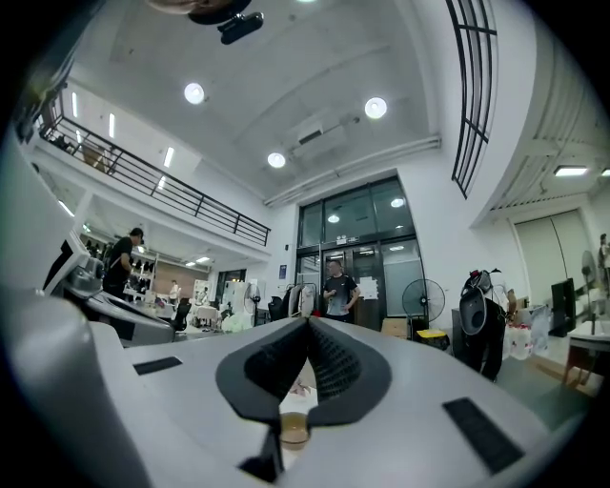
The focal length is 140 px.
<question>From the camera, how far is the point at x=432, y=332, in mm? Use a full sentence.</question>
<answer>From the lens, the point at x=432, y=332 is about 1827 mm away.</answer>
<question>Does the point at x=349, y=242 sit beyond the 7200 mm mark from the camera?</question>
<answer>No</answer>
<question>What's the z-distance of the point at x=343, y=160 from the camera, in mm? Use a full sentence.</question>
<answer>Looking through the camera, the point at x=343, y=160 is about 4668 mm away.</answer>
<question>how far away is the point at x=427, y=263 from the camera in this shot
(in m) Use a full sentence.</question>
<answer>The range from the camera to the point at x=427, y=263 is 2.696 m.</answer>
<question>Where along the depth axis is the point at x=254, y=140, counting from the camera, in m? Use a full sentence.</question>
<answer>Seen from the camera, the point at x=254, y=140 lies at a depth of 4.219 m.</answer>
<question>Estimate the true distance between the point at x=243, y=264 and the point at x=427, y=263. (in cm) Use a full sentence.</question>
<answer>As the crow flies, the point at x=243, y=264 to the point at x=427, y=263 is 690.8 cm.</answer>
